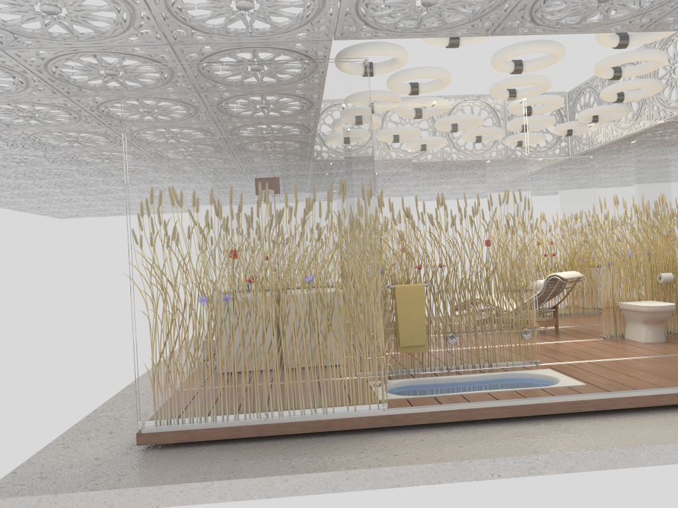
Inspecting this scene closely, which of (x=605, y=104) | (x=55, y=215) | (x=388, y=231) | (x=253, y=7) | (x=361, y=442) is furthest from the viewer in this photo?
(x=55, y=215)

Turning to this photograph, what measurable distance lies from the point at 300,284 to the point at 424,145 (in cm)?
215

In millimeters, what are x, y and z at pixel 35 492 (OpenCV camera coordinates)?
(-1821, 1432, 3522)

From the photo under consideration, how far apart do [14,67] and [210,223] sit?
2147mm

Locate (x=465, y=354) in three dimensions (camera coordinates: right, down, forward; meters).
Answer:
(1.21, 0.97, 5.63)

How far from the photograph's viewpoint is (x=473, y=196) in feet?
18.6

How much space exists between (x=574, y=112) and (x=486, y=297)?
21.6 feet

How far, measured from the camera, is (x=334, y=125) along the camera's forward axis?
430 centimetres

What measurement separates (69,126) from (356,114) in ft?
12.9

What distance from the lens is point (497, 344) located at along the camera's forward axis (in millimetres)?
5651

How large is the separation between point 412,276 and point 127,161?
276 centimetres

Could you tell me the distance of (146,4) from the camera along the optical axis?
369 centimetres

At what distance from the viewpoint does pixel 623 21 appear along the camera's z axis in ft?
14.4

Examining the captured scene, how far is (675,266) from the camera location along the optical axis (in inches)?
280

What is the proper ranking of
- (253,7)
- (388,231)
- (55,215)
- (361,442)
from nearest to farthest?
(253,7), (361,442), (388,231), (55,215)

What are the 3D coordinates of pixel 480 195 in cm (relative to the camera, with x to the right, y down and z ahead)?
(136, -56, 566)

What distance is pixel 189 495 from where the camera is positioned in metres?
3.53

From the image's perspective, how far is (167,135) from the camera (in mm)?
4216

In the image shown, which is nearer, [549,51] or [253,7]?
[253,7]

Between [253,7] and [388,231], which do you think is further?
[388,231]

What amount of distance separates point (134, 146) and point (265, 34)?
125 centimetres

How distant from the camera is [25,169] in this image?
906 centimetres

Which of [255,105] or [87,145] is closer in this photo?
[255,105]
